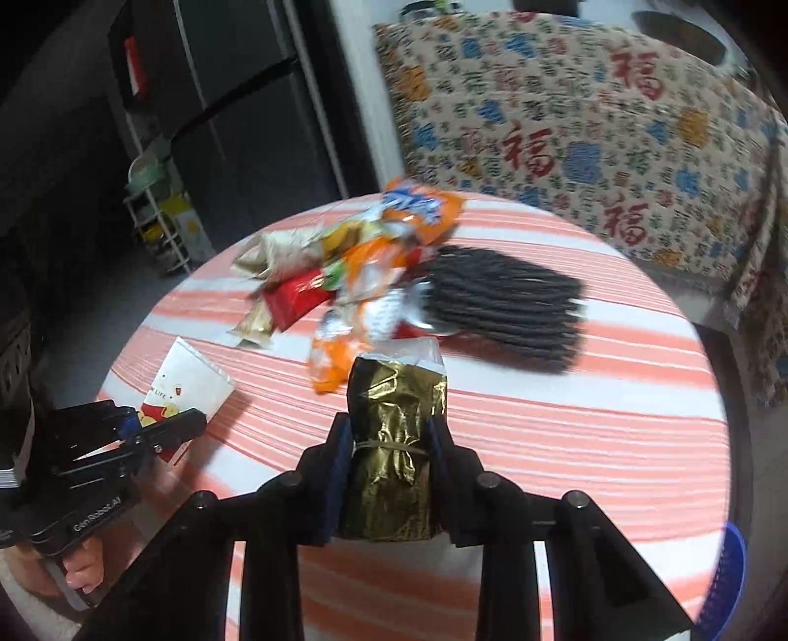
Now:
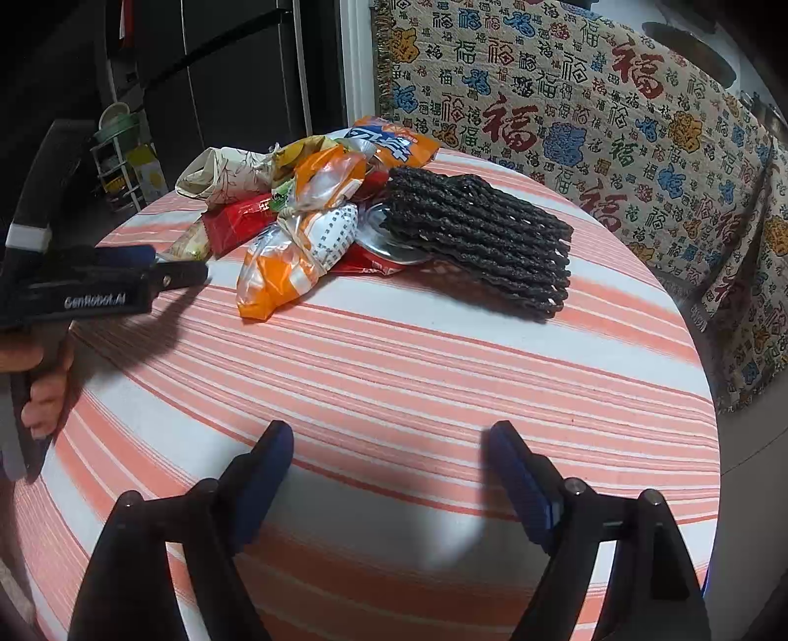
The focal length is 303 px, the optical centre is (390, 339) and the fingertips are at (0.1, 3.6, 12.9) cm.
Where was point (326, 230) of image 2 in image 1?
[378, 316]
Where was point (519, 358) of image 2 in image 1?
[537, 408]
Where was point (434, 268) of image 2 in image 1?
[468, 334]
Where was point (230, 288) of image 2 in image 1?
[301, 362]
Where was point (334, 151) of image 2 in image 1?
[377, 243]
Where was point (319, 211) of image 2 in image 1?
[371, 300]
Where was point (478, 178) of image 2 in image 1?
[500, 254]
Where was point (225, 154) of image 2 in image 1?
[275, 239]
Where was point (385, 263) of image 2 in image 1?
[427, 335]
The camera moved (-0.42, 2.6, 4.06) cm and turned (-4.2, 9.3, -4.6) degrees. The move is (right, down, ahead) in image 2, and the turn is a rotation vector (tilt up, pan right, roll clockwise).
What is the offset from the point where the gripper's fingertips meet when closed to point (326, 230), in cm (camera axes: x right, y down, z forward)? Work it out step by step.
In image 1: (378, 316)
Lens distortion: too large to triangulate
Depth by eye ~ 15.0 cm
Right of the camera ~ -3.4 cm
Down from the camera ~ -5.8 cm
Offset = (right, down, depth) - fingertips = (-3.4, -5.8, 15.0) - (0.1, 3.6, 12.9) = (-3.5, -9.4, 2.1) cm
Between the fingers? no
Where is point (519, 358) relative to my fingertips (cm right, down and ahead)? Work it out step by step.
In image 1: (537, 408)
Lens distortion: too large to triangulate
Depth by eye ~ 13.8 cm
Right of the camera ~ 6.3 cm
Down from the camera ~ 0.9 cm
Offset = (right, down, depth) - fingertips = (6.3, 0.9, 13.8) - (0.1, 3.6, 12.9) = (6.2, -2.7, 0.9) cm
Between the fingers? no
